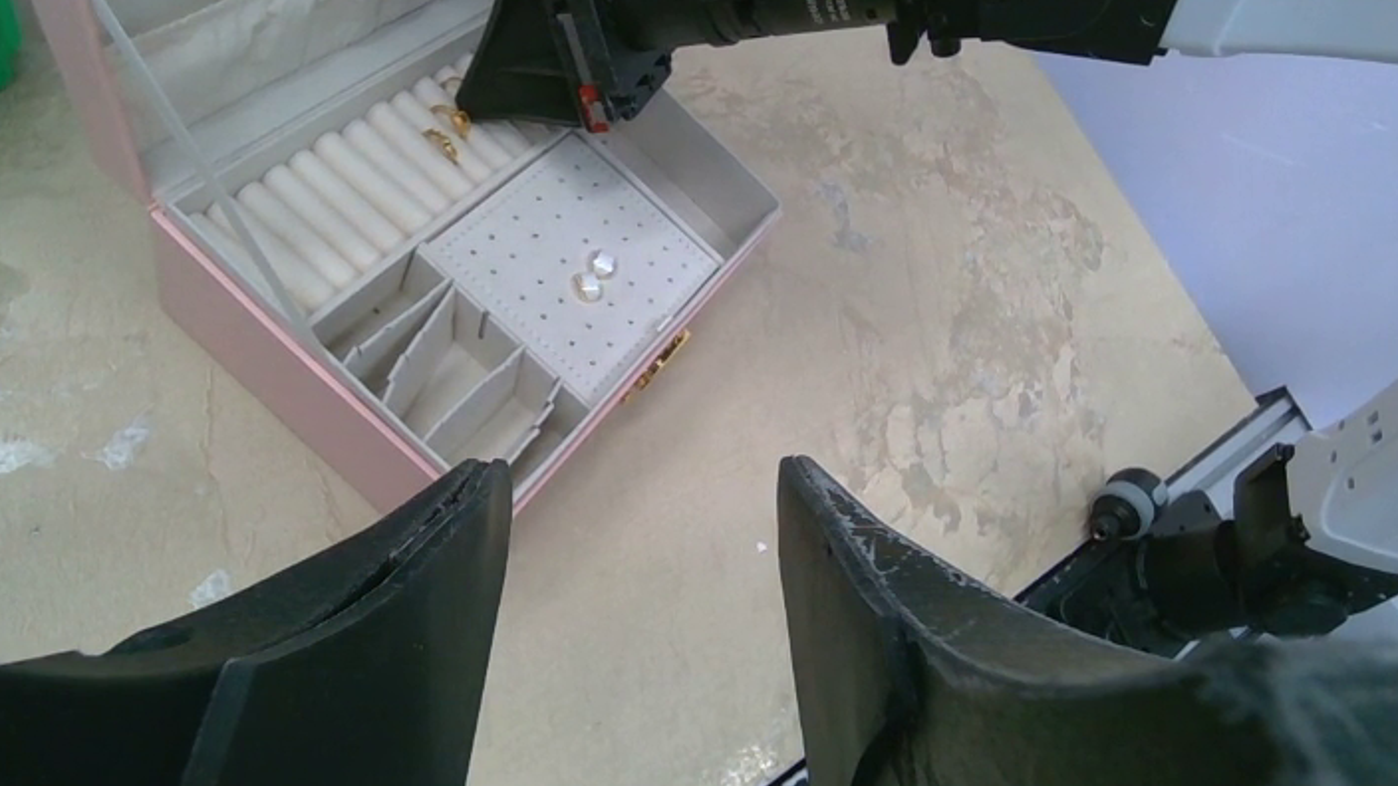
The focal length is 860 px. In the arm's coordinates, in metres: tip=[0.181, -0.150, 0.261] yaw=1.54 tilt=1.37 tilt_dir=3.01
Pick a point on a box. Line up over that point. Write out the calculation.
Box: at (273, 0)
Going straight down, the gripper lands at: (395, 666)
Error right in the image ~ -0.098 m
Error up in the image ~ 0.207 m
Image right, in the arm's axes = (cos(yaw), sin(yaw)) = (cos(1.54), sin(1.54)) = (0.031, 1.000)
Image up, in the arm's axes = (-sin(yaw), cos(yaw)) = (-1.000, 0.031)
Move = error right * image right + error up * image up = -0.098 * (0.031, 1.000) + 0.207 * (-1.000, 0.031) = (-0.210, -0.092) m
Goal = tip + move = (0.181, -0.150) + (-0.210, -0.092) = (-0.029, -0.242) m
Distance to move = sqrt((-0.210)**2 + (-0.092)**2) = 0.229 m
Already lined up (within 0.02 m)? 0.229 >= 0.02, so no
